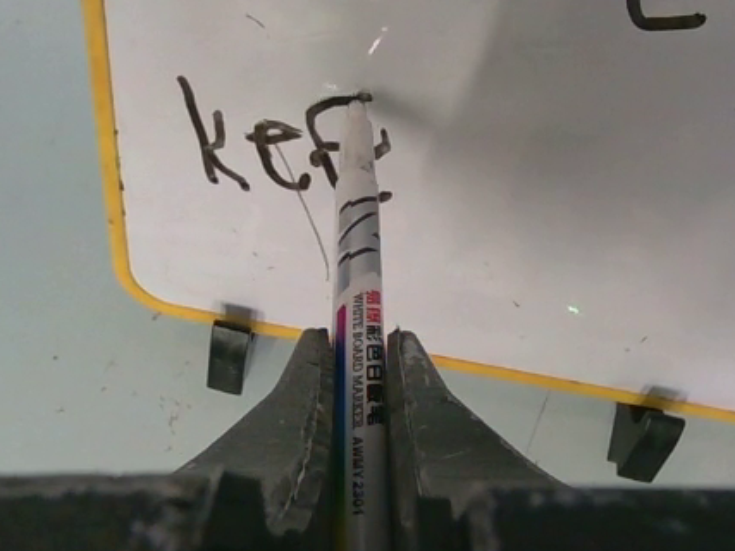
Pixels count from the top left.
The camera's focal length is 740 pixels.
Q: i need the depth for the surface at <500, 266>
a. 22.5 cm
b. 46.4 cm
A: a. 22.5 cm
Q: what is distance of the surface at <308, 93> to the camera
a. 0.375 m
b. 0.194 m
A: b. 0.194 m
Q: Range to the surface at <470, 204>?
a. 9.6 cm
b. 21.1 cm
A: b. 21.1 cm
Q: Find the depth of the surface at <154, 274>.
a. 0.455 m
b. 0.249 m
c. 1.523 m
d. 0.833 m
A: b. 0.249 m
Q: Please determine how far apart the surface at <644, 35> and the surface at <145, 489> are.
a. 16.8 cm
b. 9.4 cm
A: a. 16.8 cm
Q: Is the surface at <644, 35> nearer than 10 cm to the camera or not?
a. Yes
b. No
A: b. No
